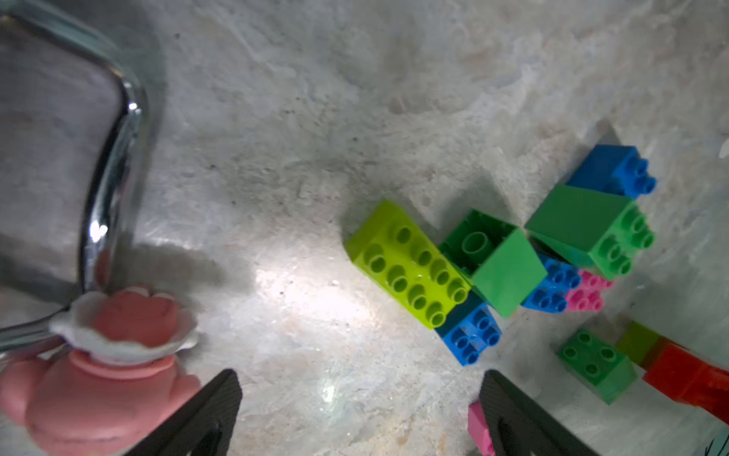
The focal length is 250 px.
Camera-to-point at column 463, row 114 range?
12.5 cm

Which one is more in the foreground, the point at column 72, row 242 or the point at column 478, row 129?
the point at column 72, row 242

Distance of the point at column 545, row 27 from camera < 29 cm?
yes

